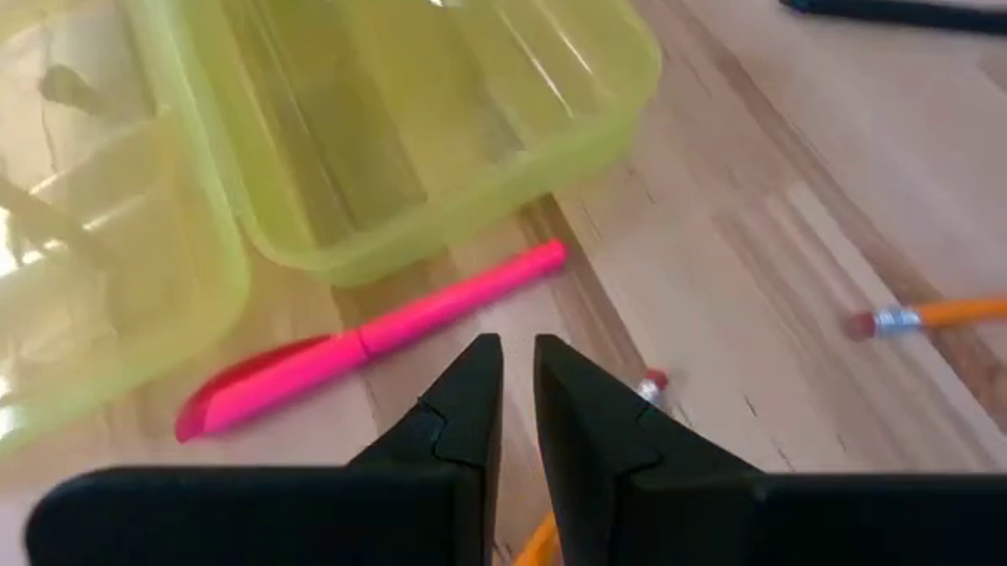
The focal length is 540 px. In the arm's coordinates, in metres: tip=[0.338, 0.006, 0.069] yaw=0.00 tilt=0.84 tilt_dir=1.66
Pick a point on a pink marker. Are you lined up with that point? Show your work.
Pink marker: at (290, 370)
Where the gripper would land if lowered straight down: (530, 433)
Error right in the picture: about -0.075 m
Error up in the picture: about 0.017 m
Picture right, in the arm's axes = (cos(yaw), sin(yaw)) = (cos(0.00), sin(0.00)) = (1.000, 0.000)
Picture up, in the arm's axes = (-sin(yaw), cos(yaw)) = (0.000, 1.000)
Move = error right * picture right + error up * picture up = -0.075 * (1.000, 0.000) + 0.017 * (0.000, 1.000) = (-0.075, 0.017) m
New position = tip + move = (0.338, 0.006) + (-0.075, 0.017) = (0.263, 0.023) m
Distance to move = sqrt((-0.075)^2 + 0.017^2) = 0.077 m
Lined up (within 0.02 m)? 0.077 >= 0.02, so no
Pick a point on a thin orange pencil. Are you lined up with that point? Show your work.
Thin orange pencil: at (897, 320)
Where the gripper would land if lowered straight down: (530, 433)
Error right in the picture: about 0.121 m
Error up in the picture: about 0.032 m
Picture right, in the arm's axes = (cos(yaw), sin(yaw)) = (cos(0.00), sin(0.00)) = (1.000, 0.000)
Picture up, in the arm's axes = (-sin(yaw), cos(yaw)) = (0.000, 1.000)
Move = error right * picture right + error up * picture up = 0.121 * (1.000, 0.000) + 0.032 * (0.000, 1.000) = (0.121, 0.032) m
New position = tip + move = (0.338, 0.006) + (0.121, 0.032) = (0.459, 0.038) m
Distance to move = sqrt(0.121^2 + 0.032^2) = 0.125 m
Lined up (within 0.02 m)? 0.125 >= 0.02, so no
